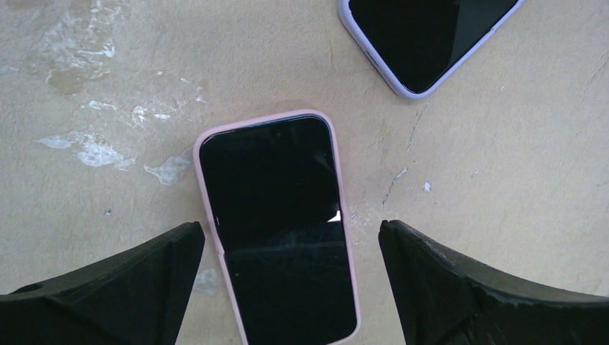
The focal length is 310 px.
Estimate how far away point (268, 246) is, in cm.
17.6
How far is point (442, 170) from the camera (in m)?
0.20
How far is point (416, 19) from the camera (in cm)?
16.6
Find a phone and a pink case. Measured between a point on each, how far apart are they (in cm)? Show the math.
Phone: at (267, 165), depth ≈ 16.5 cm
Pink case: at (222, 129), depth ≈ 15.8 cm
Gap across the image ≈ 2.9 cm
Depth gap = 16.5 - 15.8 = 0.7 cm
Total distance = √(gap across the image² + depth gap²) = √(2.9² + 0.7²) = 3.0 cm
